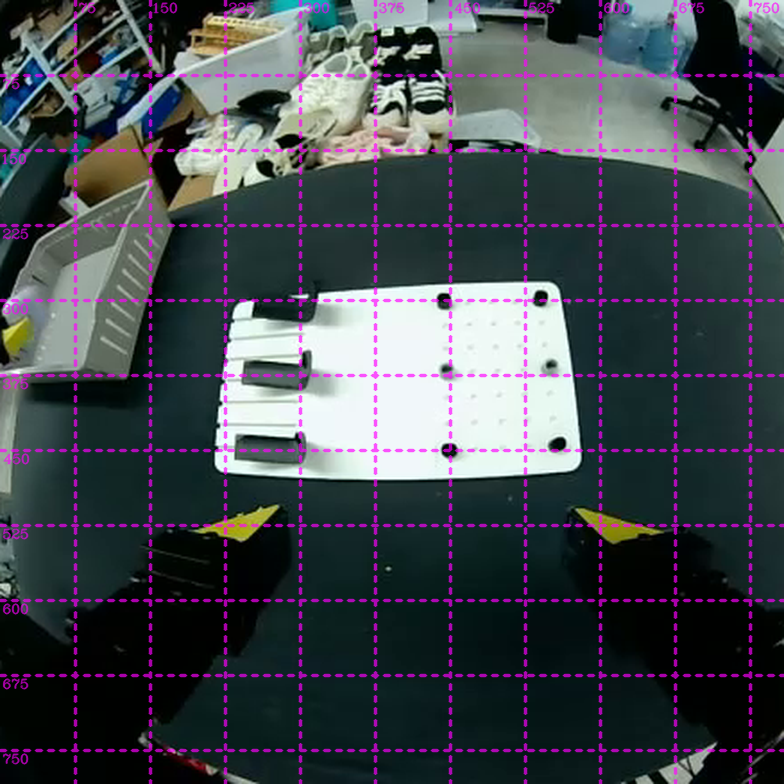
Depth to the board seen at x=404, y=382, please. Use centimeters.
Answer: Estimated at 29.3 centimeters.
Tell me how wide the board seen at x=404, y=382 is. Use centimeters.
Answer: I'd estimate 16.0 centimeters.
